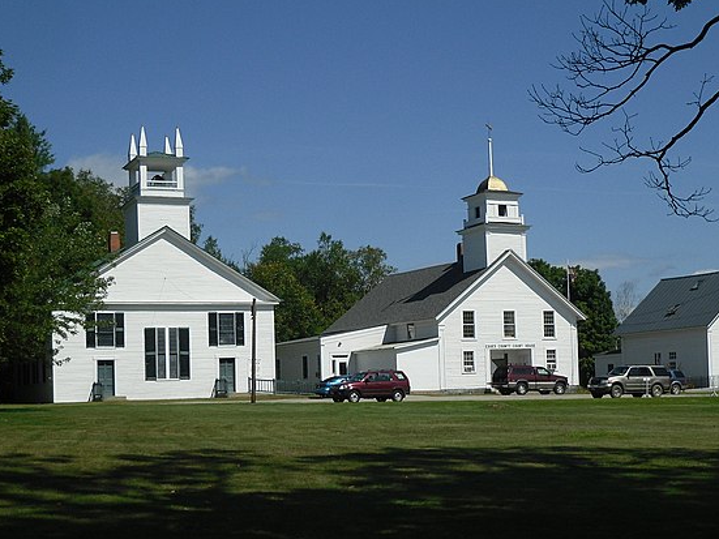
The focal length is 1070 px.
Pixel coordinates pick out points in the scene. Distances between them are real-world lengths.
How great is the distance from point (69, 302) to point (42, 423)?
13.8 m

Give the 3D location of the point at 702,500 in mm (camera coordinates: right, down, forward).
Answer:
(3658, 2461, 11223)

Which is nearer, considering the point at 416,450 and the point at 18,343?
the point at 416,450

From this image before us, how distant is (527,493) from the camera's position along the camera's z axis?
1190cm

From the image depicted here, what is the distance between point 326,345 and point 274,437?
1884 inches

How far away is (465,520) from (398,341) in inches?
2367

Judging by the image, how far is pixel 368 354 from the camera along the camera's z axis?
67.1 metres

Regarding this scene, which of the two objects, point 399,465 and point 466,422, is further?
point 466,422

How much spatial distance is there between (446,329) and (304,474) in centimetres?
5168

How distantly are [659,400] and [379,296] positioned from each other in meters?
35.2

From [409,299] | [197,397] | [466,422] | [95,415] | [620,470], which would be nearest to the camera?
[620,470]

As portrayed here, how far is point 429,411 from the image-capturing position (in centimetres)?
3472

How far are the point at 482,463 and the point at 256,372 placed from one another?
47.2m

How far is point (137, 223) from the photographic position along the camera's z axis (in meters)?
63.8

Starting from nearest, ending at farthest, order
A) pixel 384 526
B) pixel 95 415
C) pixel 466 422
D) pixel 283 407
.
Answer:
1. pixel 384 526
2. pixel 466 422
3. pixel 95 415
4. pixel 283 407

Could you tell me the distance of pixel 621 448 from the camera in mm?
18004

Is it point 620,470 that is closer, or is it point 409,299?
point 620,470

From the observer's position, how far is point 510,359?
6752cm

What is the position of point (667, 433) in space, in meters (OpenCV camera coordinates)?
(6.43, 3.43, 22.04)

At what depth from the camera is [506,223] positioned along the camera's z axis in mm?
67856

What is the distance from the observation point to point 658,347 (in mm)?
72667

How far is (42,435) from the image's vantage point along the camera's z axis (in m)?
22.4

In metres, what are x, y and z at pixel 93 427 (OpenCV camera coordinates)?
(-6.45, 3.83, 25.96)
